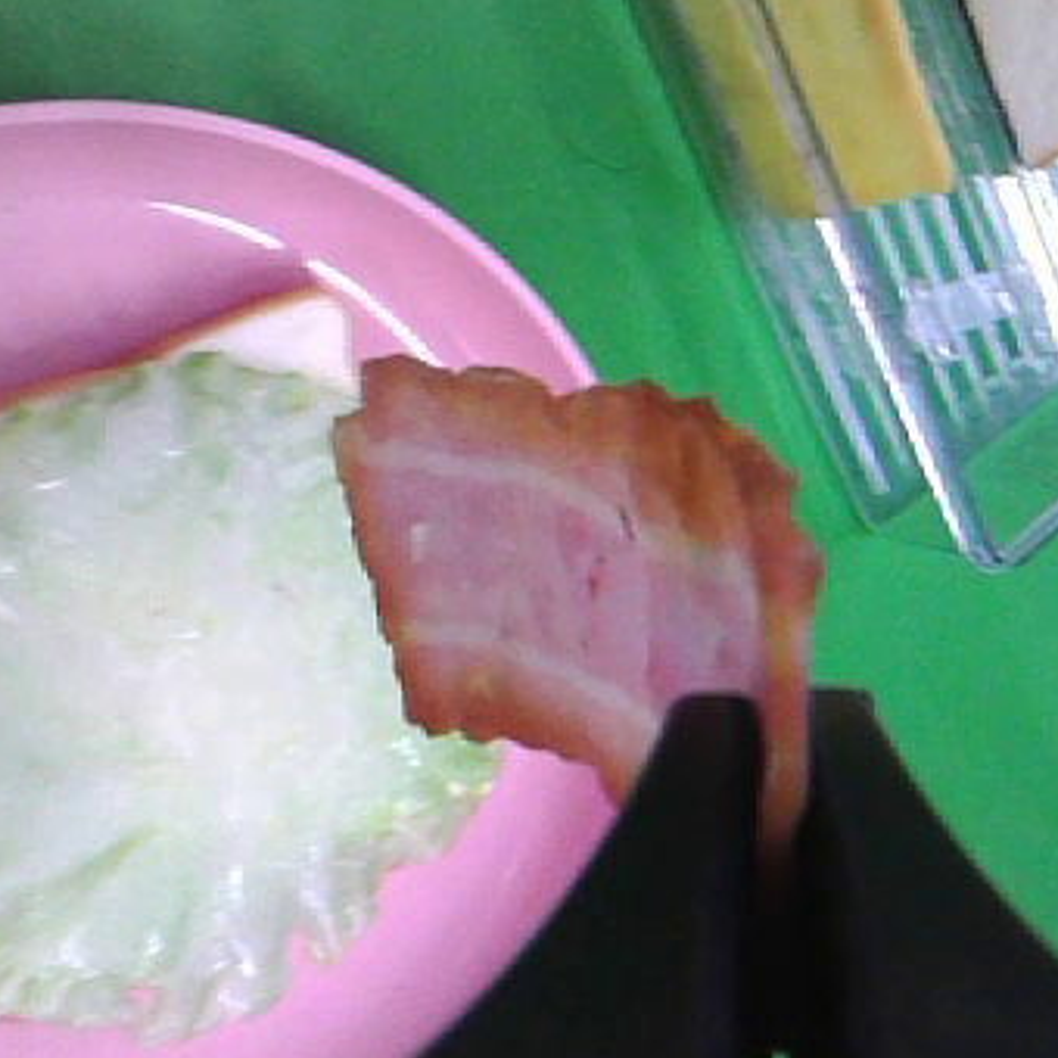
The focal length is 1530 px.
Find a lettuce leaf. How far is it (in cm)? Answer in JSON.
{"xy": [110, 651], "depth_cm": 26.5}
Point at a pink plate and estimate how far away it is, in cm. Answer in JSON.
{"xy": [85, 188], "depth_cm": 28.0}
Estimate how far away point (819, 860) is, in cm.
9.2
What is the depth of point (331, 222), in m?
0.307
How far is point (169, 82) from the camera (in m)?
0.308
